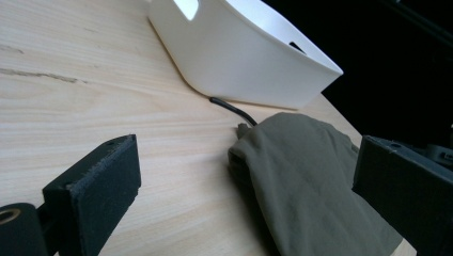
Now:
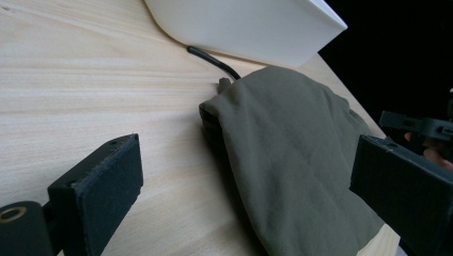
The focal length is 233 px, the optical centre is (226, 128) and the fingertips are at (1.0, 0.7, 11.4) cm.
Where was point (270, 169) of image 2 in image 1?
[288, 200]
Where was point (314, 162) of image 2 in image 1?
[324, 194]
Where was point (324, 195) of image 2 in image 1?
[334, 222]
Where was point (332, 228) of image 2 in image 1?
[345, 251]
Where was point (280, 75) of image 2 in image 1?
[289, 119]
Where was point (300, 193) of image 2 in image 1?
[314, 220]
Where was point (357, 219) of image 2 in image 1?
[366, 244]
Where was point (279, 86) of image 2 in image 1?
[289, 130]
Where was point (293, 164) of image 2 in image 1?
[306, 196]
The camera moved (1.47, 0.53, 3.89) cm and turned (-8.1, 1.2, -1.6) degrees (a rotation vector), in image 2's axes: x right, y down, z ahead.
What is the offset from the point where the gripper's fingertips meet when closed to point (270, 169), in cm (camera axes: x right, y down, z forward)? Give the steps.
Same point in image 1: (288, 200)
Lens distortion: small
With the camera's turn undone = (288, 200) rotated by (8.1, -1.2, 1.6) degrees = (279, 166)
Disparity in x = 279 − 270 = 9 px, too small to triangulate
Depth by eye ≈ 14.2 cm
Right of the camera = (x − centre x) × depth / focal length = (270 − 226) × 14.2 / 233 = 2.7 cm
Down from the camera = (y − centre y) × depth / focal length = (169 − 128) × 14.2 / 233 = 2.5 cm
Offset = (right, down, depth) − fingertips = (2.7, 2.5, 14.2) − (1.0, 0.7, 11.4) = (1.7, 1.8, 2.8) cm
Would the fingertips close on that exact spot? no
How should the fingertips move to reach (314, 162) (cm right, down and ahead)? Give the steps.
Same point in image 1: (324, 194)
Lens distortion: small
With the camera's turn undone = (324, 194) rotated by (8.1, -1.2, 1.6) degrees = (314, 162)
Disparity in x = 314 − 314 = 0 px, too small to triangulate
Depth by eye ≈ 16.4 cm
Right of the camera = (x − centre x) × depth / focal length = (314 − 226) × 16.4 / 233 = 6.2 cm
Down from the camera = (y − centre y) × depth / focal length = (162 − 128) × 16.4 / 233 = 2.4 cm
Offset = (right, down, depth) − fingertips = (6.2, 2.4, 16.4) − (1.0, 0.7, 11.4) = (5.2, 1.7, 5.0) cm
Would the fingertips close on that exact spot? no
